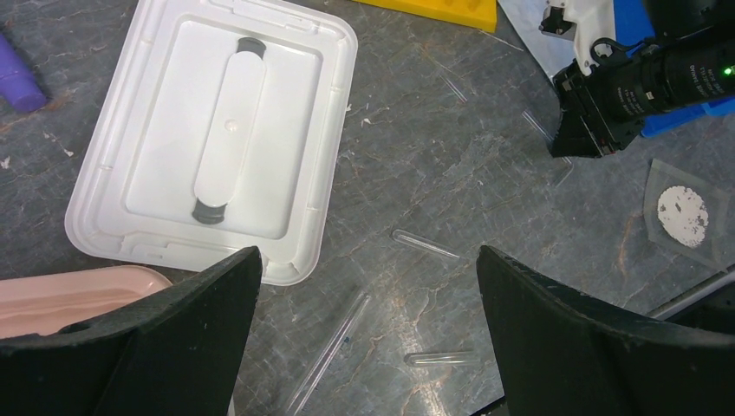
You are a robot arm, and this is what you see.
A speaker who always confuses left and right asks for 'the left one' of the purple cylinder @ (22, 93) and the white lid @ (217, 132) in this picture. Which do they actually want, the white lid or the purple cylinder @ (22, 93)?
the white lid
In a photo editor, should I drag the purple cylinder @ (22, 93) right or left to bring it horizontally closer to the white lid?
right
